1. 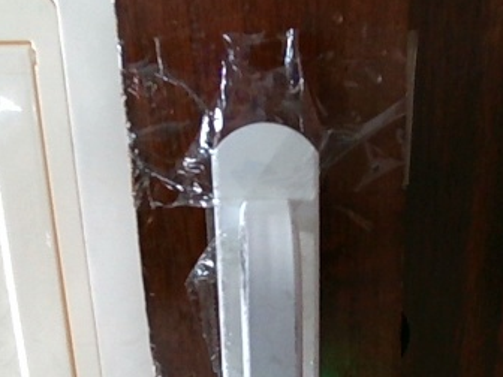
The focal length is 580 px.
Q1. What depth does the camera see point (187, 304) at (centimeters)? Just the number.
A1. 17.8

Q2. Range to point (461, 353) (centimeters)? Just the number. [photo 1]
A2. 26.8

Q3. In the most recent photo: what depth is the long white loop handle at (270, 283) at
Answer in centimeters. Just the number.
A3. 14.2

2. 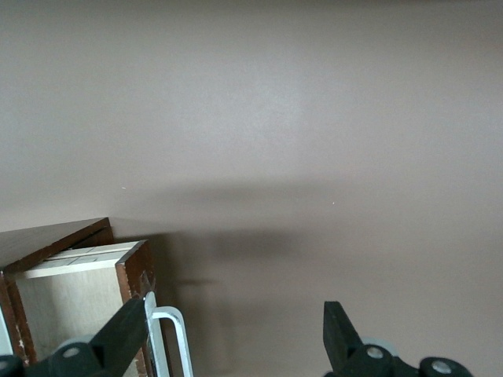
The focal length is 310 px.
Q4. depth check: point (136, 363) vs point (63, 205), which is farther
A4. point (63, 205)

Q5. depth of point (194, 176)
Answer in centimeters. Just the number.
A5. 47.5

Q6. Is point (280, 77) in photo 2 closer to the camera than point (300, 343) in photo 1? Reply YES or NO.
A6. NO

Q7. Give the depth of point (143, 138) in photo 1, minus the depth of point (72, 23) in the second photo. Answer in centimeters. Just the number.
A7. -26.8

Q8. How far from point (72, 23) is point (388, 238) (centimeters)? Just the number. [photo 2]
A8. 57.8

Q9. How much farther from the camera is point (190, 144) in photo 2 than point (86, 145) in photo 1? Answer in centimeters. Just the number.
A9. 20.9

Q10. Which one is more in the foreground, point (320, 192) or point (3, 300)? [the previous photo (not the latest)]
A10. point (320, 192)

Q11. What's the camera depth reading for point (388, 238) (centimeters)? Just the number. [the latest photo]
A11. 49.6

